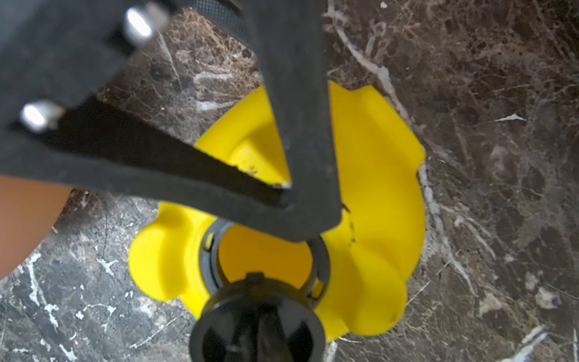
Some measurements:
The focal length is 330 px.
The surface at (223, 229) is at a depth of 119 mm.
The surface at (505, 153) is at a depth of 220 mm.
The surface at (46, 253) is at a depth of 206 mm.
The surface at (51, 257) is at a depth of 206 mm.
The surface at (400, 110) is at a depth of 211 mm.
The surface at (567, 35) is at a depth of 212 mm.
